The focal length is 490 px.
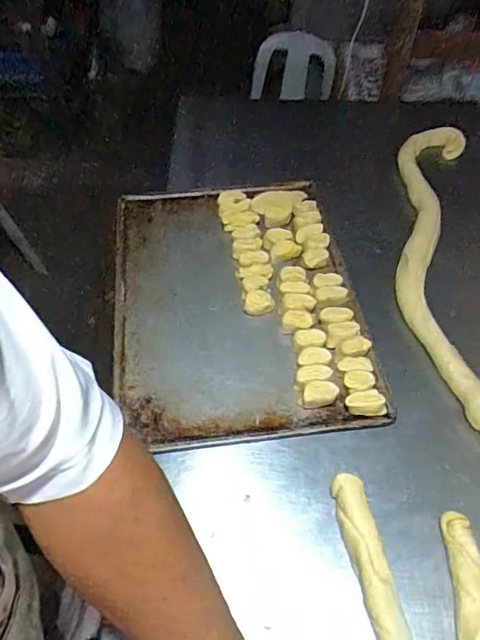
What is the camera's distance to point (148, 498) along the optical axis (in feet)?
1.057

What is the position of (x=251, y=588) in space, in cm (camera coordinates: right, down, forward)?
(1.1, 26.5, 48.1)

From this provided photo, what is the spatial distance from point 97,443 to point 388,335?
457 mm

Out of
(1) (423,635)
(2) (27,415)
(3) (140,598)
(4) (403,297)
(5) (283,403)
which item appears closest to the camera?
(2) (27,415)

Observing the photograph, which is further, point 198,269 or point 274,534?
point 198,269

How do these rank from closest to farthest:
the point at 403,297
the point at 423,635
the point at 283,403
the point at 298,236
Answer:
the point at 423,635
the point at 283,403
the point at 403,297
the point at 298,236

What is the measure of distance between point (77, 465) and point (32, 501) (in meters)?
0.042

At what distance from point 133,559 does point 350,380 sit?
1.128ft

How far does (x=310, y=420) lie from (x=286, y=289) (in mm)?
186

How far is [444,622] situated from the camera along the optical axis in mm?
458

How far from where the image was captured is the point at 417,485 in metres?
0.537

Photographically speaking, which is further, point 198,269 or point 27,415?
point 198,269

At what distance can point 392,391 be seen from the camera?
613 millimetres

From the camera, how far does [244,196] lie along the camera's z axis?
0.818m

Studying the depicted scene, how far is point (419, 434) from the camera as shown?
57.8cm

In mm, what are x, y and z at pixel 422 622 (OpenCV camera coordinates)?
(173, 286, 462)

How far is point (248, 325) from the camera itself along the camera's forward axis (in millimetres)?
668

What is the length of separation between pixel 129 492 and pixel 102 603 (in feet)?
0.266

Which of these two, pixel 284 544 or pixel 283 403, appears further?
pixel 283 403

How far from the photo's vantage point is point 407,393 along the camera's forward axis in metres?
0.612

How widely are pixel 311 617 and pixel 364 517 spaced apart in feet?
0.351

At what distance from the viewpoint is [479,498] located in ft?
1.729

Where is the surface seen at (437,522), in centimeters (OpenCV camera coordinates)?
(20.5, 20.9, 50.6)
